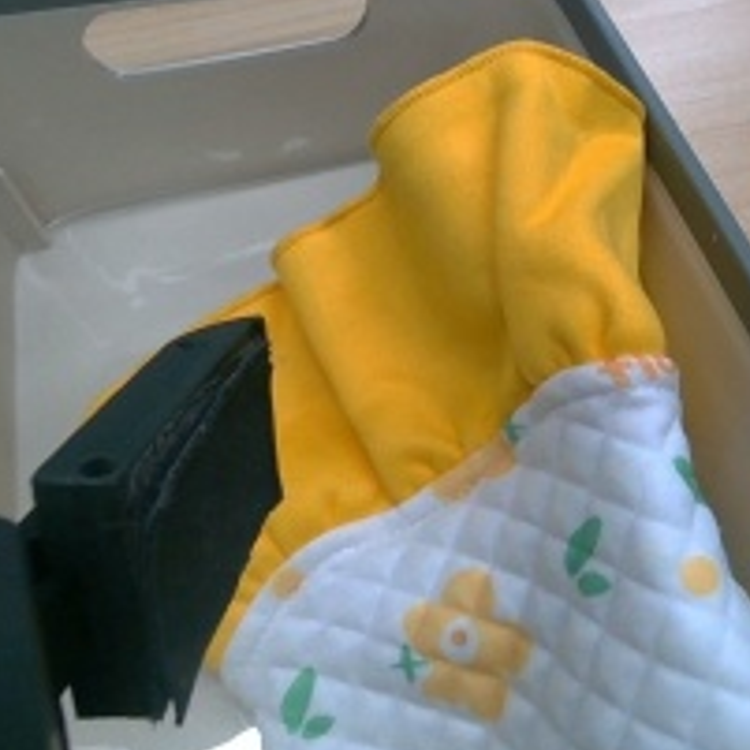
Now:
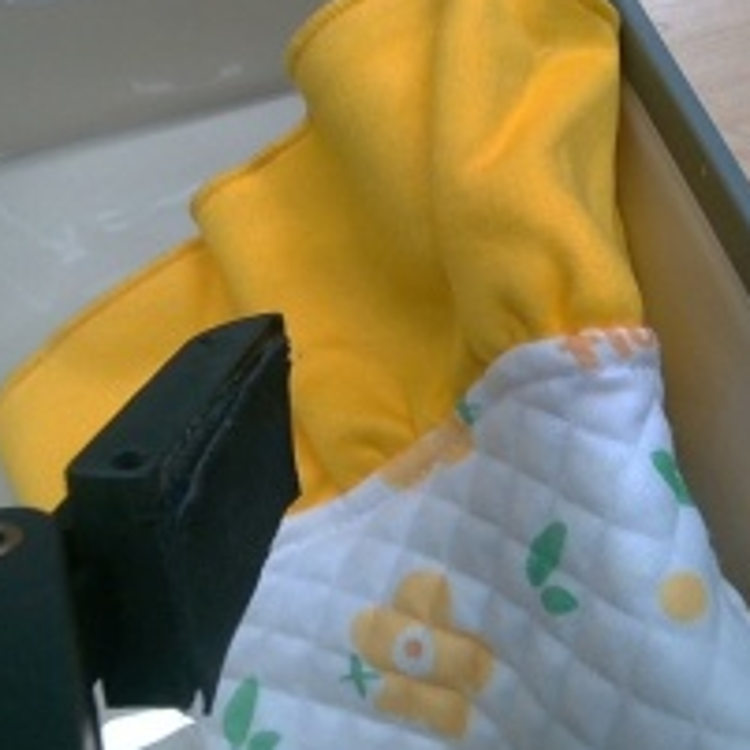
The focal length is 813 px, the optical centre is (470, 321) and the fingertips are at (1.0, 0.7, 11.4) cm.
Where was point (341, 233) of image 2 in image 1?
[402, 282]
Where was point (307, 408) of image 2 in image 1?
[367, 431]
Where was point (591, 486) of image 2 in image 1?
[624, 485]
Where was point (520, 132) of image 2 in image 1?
[567, 198]
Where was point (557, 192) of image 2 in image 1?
[599, 245]
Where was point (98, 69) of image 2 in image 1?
[183, 138]
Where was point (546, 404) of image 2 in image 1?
[586, 419]
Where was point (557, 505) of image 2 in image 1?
[593, 503]
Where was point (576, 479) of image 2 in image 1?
[611, 480]
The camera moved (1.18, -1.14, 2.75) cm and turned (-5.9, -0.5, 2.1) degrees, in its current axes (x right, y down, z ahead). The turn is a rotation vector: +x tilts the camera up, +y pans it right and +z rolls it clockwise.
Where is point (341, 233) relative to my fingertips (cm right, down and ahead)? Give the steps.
Match in image 1: (402, 282)
Lens distortion: small
Without the rotation = (402, 282) rotated by (5.9, 0.5, -2.1) degrees = (406, 200)
Parallax in x = 406 − 341 = 65 px
Pixels from centre = 406 − 470 = -64 px
Depth = (focal length × move right − pixels from centre × move ahead) ÷ parallax = (813 × 1.18 − (-64) × 2.75) ÷ 65 = (959.34 − (-176)) ÷ 65 = 1135.34 ÷ 65 = 17.5 cm
Right of the camera = (x − centre x) × depth ÷ focal length = (341 − 470) × 17.5 ÷ 813 = -2.8 cm
Down from the camera = (y − centre y) × depth ÷ focal length = (233 − 321) × 17.5 ÷ 813 = -1.9 cm
Offset = (right, down, depth) − fingertips = (-2.8, -1.9, 17.5) − (1.0, 0.7, 11.4) = (-3.8, -2.6, 6.1) cm
Is that point where the fingertips would close? no
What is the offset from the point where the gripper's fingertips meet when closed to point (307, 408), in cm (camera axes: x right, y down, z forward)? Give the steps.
Match in image 1: (367, 431)
Lens distortion: small
Without the rotation = (367, 431) rotated by (5.9, 0.5, -2.1) degrees = (378, 350)
Parallax in x = 378 − 307 = 71 px
Pixels from centre = 378 − 470 = -92 px
Depth = (focal length × move right − pixels from centre × move ahead) ÷ parallax = (813 × 1.18 − (-92) × 2.75) ÷ 71 = (959.34 − (-253)) ÷ 71 = 1212.34 ÷ 71 = 17.1 cm
Right of the camera = (x − centre x) × depth ÷ focal length = (307 − 470) × 17.1 ÷ 813 = -3.4 cm
Down from the camera = (y − centre y) × depth ÷ focal length = (408 − 321) × 17.1 ÷ 813 = 1.8 cm
Offset = (right, down, depth) − fingertips = (-3.4, 1.8, 17.1) − (1.0, 0.7, 11.4) = (-4.4, 1.1, 5.7) cm
Is that point where the fingertips would close? no
